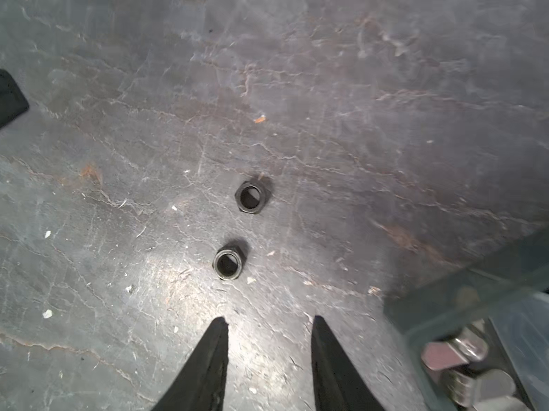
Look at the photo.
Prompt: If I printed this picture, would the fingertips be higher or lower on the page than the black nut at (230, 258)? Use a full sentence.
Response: In the picture, the fingertips appear lower than the black nut at (230, 258).

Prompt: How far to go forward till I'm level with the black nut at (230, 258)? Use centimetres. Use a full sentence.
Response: Counting only the direction the gripper points, the black nut at (230, 258) is ahead of the jaw tips by 7.4 cm.

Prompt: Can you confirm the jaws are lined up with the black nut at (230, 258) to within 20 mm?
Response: Nope.

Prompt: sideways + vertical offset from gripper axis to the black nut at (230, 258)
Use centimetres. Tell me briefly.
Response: You'd move 3.0 cm left and 2.2 cm down.

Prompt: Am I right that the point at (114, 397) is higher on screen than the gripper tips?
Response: Nope.

